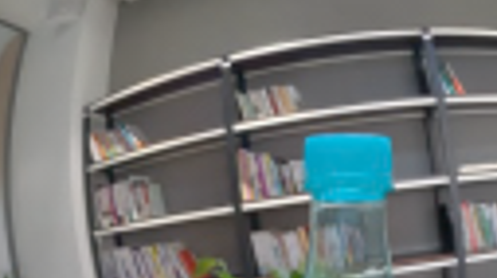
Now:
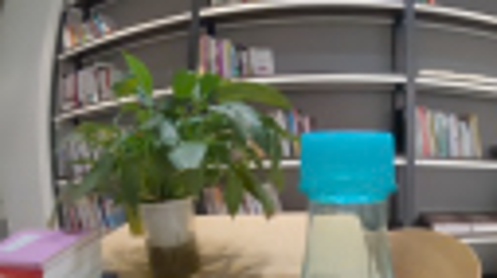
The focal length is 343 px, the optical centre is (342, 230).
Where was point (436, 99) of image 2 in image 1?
[476, 189]
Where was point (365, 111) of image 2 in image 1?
[411, 211]
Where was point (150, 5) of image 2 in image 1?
[178, 115]
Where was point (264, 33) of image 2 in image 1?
[300, 142]
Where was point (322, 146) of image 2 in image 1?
moved
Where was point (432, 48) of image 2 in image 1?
[465, 137]
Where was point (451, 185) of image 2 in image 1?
out of view
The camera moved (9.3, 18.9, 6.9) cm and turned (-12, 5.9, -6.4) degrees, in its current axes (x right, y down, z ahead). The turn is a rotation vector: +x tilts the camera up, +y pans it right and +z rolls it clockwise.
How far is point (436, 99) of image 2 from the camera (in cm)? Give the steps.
Same point in image 1: (476, 189)
Lens distortion: too large to triangulate
Depth by eye ≈ 183.1 cm
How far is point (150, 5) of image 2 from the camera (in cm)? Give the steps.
Same point in image 1: (178, 115)
Lens distortion: too large to triangulate
Depth by eye ≈ 153.9 cm
